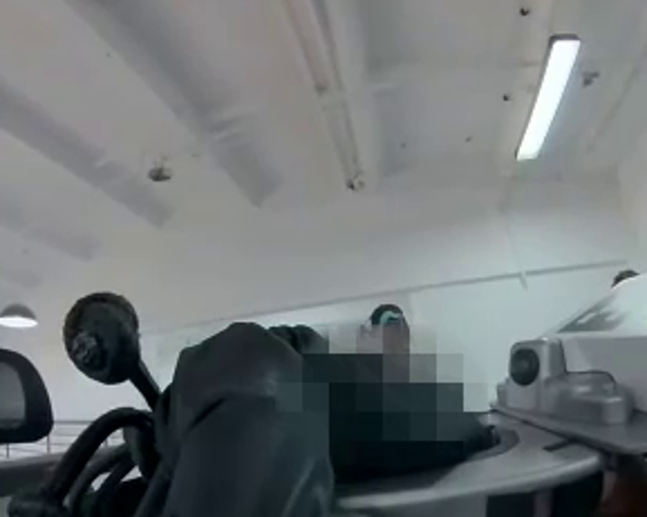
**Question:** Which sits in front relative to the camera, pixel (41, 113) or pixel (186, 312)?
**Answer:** Pixel (41, 113).

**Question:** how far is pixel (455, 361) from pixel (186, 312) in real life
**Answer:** 3.21 metres.

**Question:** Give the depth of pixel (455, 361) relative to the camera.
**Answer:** 3.35 metres.

